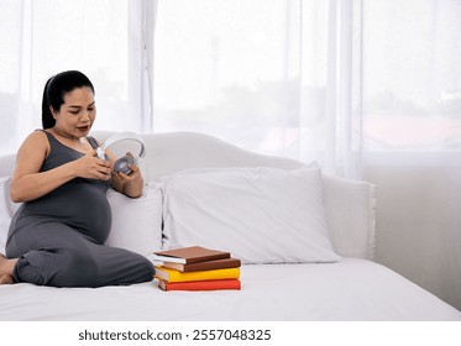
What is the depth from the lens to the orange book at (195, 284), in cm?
191.1
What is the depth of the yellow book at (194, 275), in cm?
191.1
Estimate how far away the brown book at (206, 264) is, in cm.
191.2
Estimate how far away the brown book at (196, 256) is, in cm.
193.8
